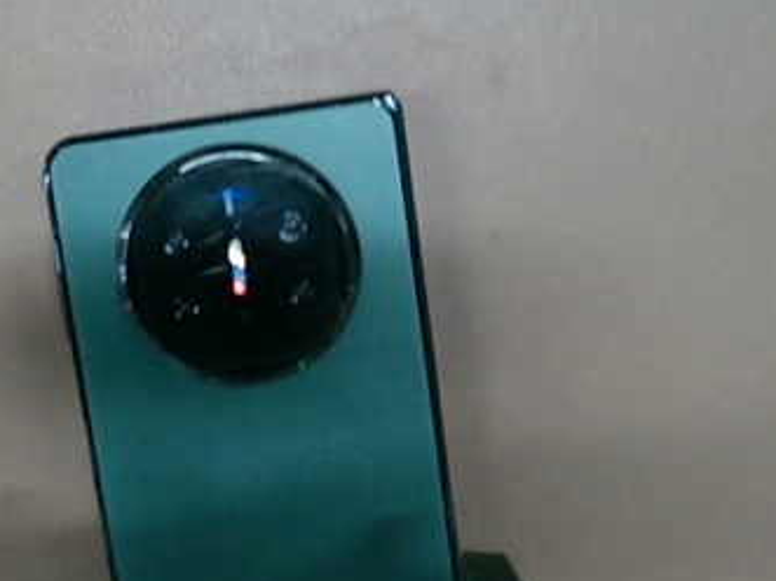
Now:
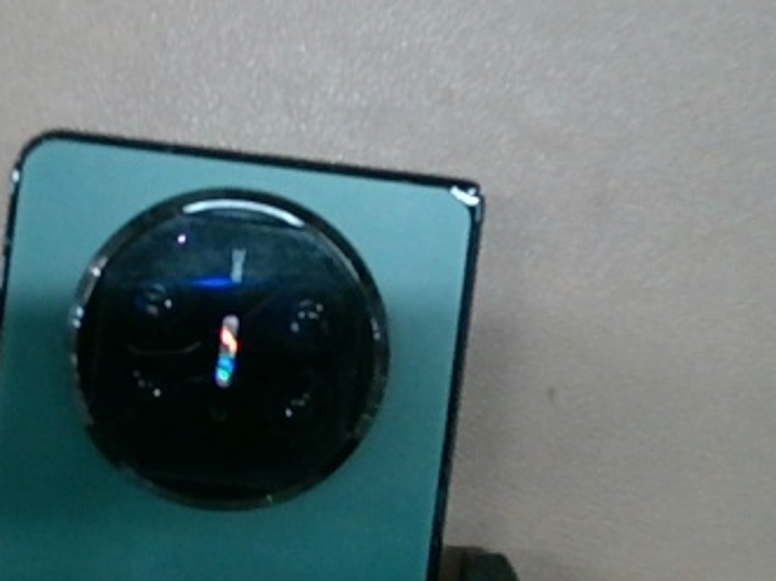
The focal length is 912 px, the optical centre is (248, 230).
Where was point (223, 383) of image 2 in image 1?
[241, 290]
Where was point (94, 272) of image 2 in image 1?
[125, 236]
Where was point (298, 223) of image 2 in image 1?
[265, 159]
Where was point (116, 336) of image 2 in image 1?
[154, 278]
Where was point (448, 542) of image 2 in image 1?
[441, 364]
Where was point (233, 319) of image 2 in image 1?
[236, 242]
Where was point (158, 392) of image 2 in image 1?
[196, 310]
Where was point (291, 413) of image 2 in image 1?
[297, 299]
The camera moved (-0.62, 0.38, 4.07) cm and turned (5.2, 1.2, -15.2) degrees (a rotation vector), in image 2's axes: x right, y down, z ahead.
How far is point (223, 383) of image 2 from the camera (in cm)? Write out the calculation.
Same point in image 1: (241, 290)
Lens distortion: small
Without the rotation = (241, 290) rotated by (-5.2, -1.2, 15.2) degrees = (195, 366)
Shift in x = 195 - 223 = -28 px
Pixels from centre = 195 - 248 = -53 px
Depth = (focal length · move right - pixels from centre · move ahead) / shift = (912 · (-0.62) - (-53) · 4.07) / (-28) = (-565.44 - (-215.71)) / (-28) = -349.73 / (-28) = 12.5 cm
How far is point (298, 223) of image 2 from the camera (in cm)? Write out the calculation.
Same point in image 1: (265, 159)
Lens distortion: small
Without the rotation = (265, 159) rotated by (-5.2, -1.2, 15.2) degrees = (253, 245)
Shift in x = 253 - 298 = -45 px
Pixels from centre = 253 - 248 = 5 px
Depth = (focal length · move right - pixels from centre · move ahead) / shift = (912 · (-0.62) - 5 · 4.07) / (-45) = (-565.44 - 20.35) / (-45) = -585.79 / (-45) = 13.0 cm
